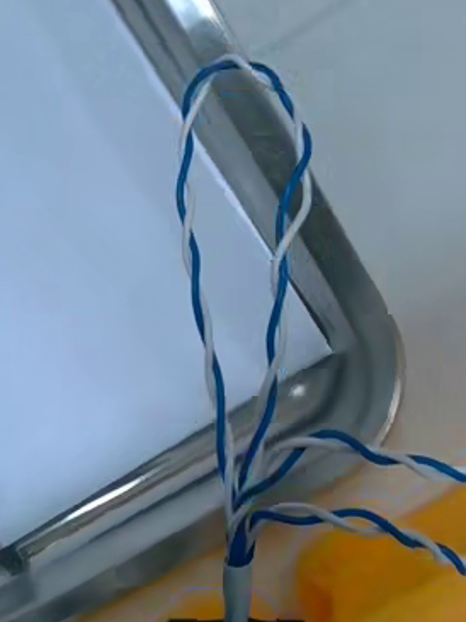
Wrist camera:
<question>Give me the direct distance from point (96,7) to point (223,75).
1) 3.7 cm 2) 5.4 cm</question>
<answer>2) 5.4 cm</answer>
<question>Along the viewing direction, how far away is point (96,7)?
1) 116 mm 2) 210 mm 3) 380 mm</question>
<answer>2) 210 mm</answer>
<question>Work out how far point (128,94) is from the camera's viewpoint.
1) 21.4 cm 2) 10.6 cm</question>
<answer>1) 21.4 cm</answer>
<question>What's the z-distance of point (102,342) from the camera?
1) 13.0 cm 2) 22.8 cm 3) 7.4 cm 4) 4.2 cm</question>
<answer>2) 22.8 cm</answer>
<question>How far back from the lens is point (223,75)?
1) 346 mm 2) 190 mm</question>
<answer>2) 190 mm</answer>
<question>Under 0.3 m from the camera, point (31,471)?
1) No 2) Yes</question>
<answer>2) Yes</answer>
